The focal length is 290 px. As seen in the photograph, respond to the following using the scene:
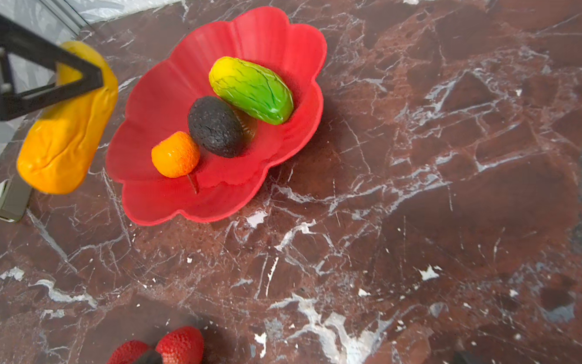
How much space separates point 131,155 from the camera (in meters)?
0.337

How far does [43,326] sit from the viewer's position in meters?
0.328

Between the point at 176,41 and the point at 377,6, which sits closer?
the point at 377,6

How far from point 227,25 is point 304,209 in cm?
23.8

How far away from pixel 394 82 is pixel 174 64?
264 millimetres

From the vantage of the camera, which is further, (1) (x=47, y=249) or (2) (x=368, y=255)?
(1) (x=47, y=249)

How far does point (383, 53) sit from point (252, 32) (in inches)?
6.05

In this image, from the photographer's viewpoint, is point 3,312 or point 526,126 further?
point 3,312

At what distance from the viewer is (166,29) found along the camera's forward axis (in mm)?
524

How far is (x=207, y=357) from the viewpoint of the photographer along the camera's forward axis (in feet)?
0.801

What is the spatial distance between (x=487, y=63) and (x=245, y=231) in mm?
270

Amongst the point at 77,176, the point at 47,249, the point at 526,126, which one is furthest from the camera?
the point at 47,249

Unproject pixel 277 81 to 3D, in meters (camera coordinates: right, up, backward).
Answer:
(-0.013, 0.094, -0.304)

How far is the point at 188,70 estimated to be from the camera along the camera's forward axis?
382 millimetres

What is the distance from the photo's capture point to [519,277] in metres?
0.189

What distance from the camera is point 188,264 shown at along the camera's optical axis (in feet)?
0.959

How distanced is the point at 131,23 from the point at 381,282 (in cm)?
62.8

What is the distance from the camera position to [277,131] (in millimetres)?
323

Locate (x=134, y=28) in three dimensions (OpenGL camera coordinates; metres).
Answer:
(-0.289, 0.265, -0.571)

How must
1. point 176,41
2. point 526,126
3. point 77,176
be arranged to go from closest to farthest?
point 526,126, point 77,176, point 176,41

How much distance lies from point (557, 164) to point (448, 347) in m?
0.150

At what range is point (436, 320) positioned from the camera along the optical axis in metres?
0.196

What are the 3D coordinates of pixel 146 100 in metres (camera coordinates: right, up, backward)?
(-0.174, 0.092, -0.370)
